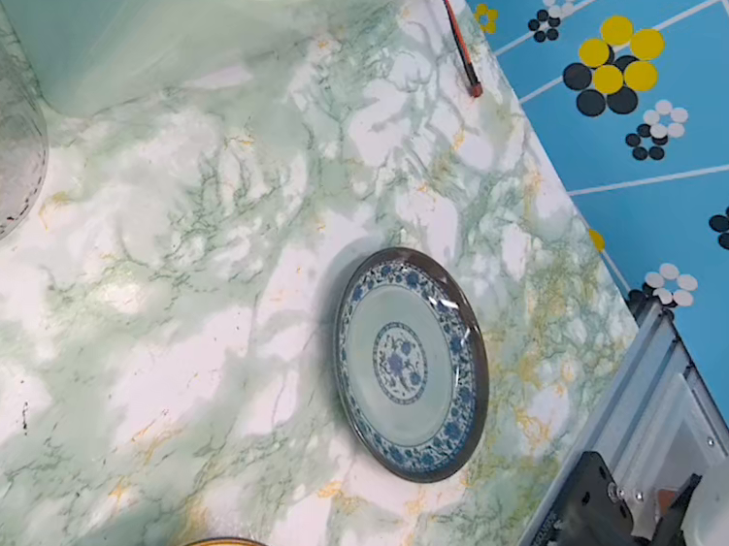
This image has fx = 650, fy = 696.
1. Who's farther from the camera here, the surface at (550,478) or the surface at (207,506)?
A) the surface at (550,478)
B) the surface at (207,506)
A
2. Who's farther from the camera here, the surface at (436,352) or the surface at (173,9)?
A) the surface at (173,9)
B) the surface at (436,352)
B
3. Who's farther from the camera here, the surface at (679,75) or the surface at (33,176)?
A) the surface at (33,176)
B) the surface at (679,75)
B
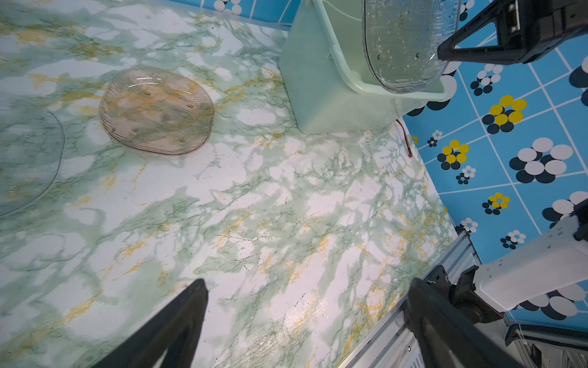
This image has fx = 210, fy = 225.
4. Who's farther from the camera here, the surface at (68,337) or the surface at (71,157)?
A) the surface at (71,157)
B) the surface at (68,337)
A
